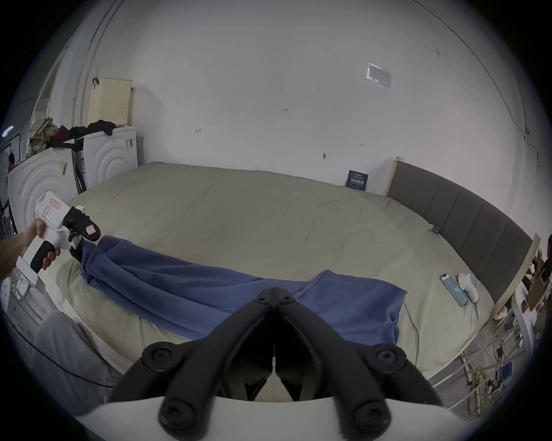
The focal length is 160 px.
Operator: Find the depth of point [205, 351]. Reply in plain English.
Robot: 45 mm from the camera.
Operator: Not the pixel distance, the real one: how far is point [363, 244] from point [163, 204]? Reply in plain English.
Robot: Just about 688 mm.
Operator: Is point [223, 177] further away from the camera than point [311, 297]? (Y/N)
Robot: Y.
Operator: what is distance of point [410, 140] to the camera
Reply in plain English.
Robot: About 956 mm from the camera.
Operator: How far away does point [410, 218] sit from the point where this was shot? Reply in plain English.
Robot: It's 668 mm away.
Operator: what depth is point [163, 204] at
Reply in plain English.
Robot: The camera is 494 mm from point [163, 204].
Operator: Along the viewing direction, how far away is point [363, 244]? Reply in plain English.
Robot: Roughly 454 mm.
